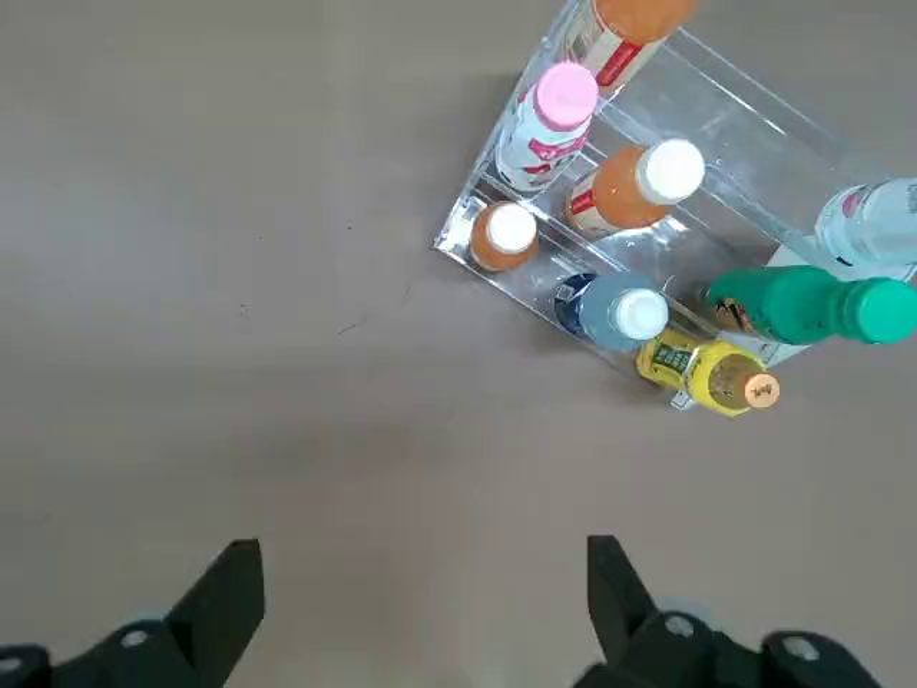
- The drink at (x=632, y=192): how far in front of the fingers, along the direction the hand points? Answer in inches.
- 9.5in
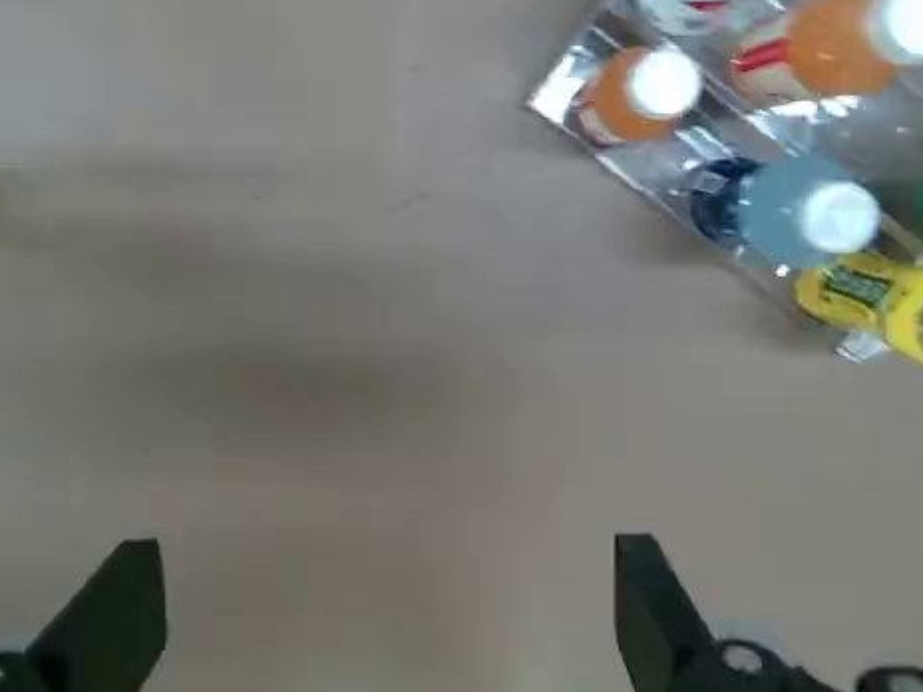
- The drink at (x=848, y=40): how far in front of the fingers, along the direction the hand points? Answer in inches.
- 9.6in
